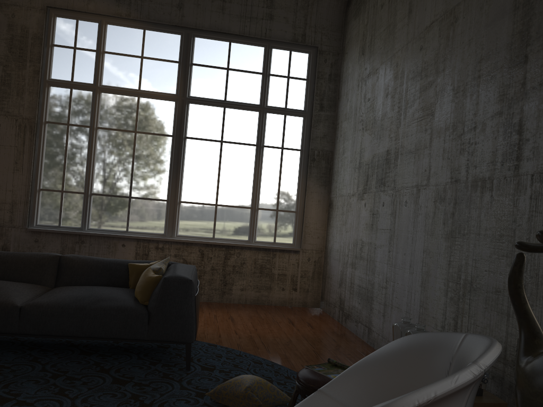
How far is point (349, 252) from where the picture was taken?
6655 millimetres

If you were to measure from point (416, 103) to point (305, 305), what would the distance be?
4032 millimetres

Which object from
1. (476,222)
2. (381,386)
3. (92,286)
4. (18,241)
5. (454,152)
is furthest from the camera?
(18,241)

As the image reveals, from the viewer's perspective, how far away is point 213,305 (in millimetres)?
7314

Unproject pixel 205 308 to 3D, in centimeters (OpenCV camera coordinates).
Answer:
(-98, 134, 701)

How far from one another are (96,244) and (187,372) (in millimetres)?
3831

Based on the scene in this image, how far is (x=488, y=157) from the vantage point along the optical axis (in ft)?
12.0

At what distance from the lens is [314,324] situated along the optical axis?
6539 mm

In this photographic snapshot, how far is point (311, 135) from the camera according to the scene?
308 inches

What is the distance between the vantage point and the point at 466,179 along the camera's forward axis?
392 centimetres

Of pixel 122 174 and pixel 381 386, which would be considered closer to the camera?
pixel 381 386

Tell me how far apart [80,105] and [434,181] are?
5.51m

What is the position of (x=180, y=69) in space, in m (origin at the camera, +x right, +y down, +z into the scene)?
(-1.45, -2.39, 7.50)

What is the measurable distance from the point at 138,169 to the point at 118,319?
3832mm

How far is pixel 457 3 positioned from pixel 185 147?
4.56 m

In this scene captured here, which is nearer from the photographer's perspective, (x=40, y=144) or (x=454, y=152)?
(x=454, y=152)

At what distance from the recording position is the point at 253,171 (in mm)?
7733

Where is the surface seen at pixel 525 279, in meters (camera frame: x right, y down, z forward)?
(1.70, 0.41, 3.14)

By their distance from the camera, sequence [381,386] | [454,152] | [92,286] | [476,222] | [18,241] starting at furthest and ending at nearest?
[18,241]
[92,286]
[454,152]
[476,222]
[381,386]

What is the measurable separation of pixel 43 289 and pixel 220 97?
426cm

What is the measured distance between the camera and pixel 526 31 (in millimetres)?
3340

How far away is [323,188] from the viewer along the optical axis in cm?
785

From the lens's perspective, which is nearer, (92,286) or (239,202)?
(92,286)
